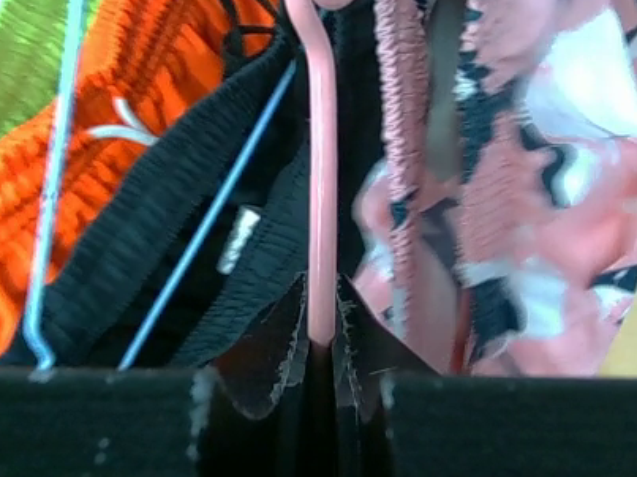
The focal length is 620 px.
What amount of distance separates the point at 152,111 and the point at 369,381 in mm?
291

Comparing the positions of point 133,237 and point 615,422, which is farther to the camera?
point 133,237

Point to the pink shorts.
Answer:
(531,122)

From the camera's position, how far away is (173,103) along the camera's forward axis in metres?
0.351

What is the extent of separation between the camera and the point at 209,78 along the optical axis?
36.6 cm

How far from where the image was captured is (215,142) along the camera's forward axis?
25.8 cm

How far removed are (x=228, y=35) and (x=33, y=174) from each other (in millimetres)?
139

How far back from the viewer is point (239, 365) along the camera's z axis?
0.307 ft

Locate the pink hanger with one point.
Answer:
(321, 161)

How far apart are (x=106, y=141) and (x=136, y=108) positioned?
25 millimetres

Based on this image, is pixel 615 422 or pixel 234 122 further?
pixel 234 122

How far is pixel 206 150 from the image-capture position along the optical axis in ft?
0.843

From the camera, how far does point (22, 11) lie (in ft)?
1.100

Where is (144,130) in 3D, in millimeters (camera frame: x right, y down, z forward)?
(-95, -58, 339)

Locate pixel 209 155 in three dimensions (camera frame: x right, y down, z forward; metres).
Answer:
(-0.045, -0.033, 0.257)

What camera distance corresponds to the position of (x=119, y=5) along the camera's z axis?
0.312m

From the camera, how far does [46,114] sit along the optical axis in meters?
0.300

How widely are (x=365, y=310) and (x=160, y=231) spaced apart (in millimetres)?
147
